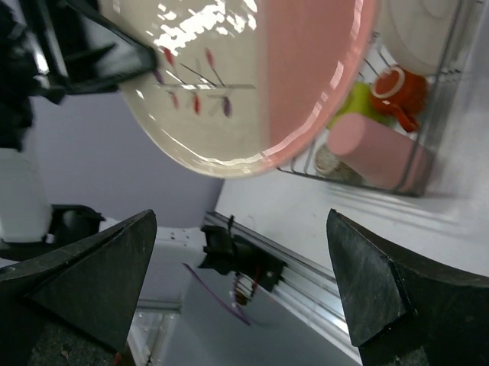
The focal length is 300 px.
Prompt: Drag the dish rack at (435, 121) horizontally toward the nearest side edge of the frame. Which of its sides is at the back, right or left?
Response: left

Prompt: Which vertical rule-of-thirds line is the dish rack at (435, 121) farther from: right or left?
Response: left

